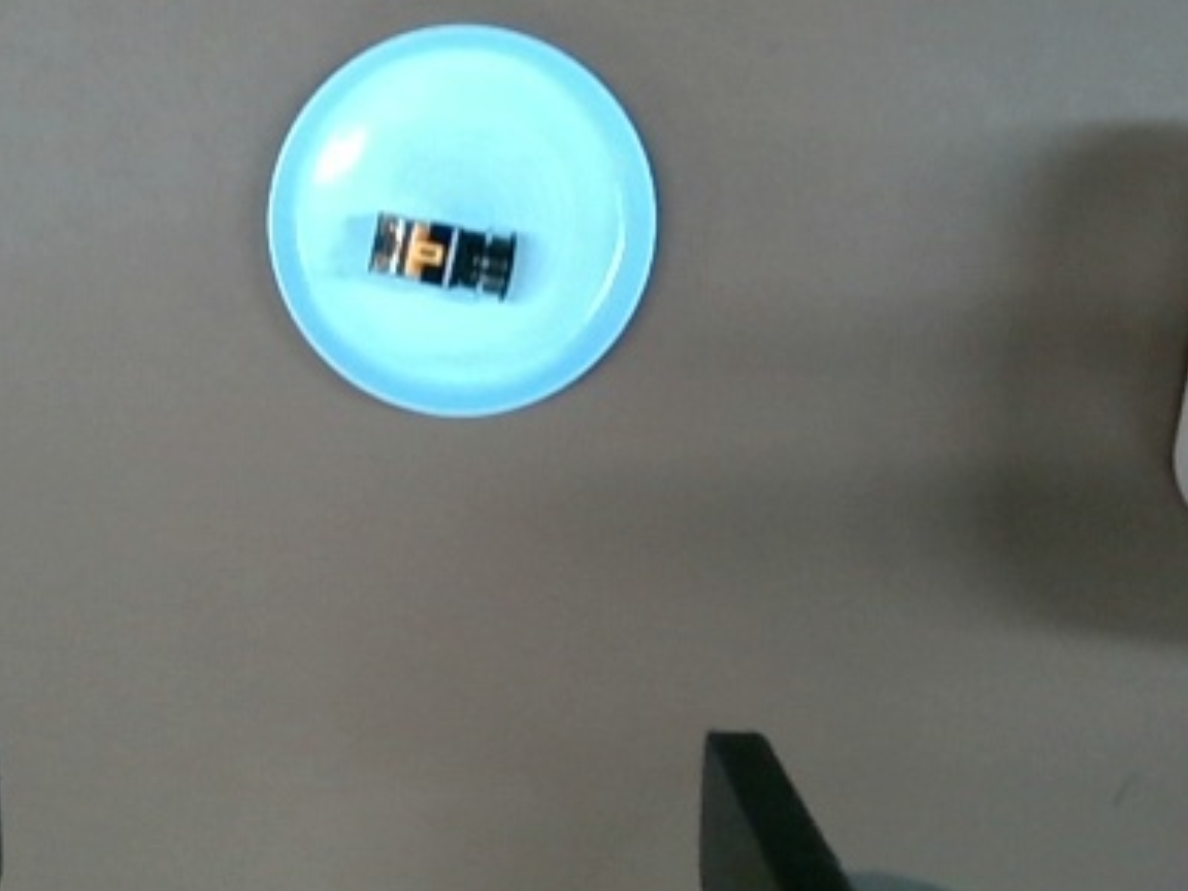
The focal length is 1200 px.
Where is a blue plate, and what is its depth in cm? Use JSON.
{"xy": [471, 128], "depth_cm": 58.5}
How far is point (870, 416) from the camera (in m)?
0.60
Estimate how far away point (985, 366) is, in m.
0.59
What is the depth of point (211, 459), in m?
0.61
